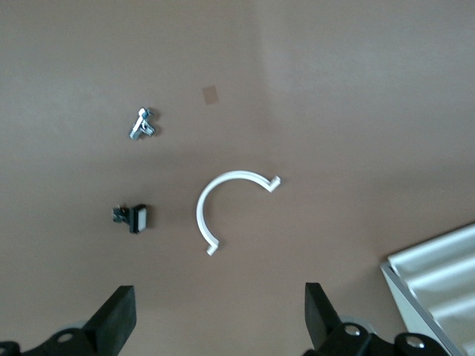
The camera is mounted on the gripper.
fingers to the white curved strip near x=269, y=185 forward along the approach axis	0.356 m.
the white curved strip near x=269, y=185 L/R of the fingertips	Right.
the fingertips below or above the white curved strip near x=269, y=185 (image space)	Below.
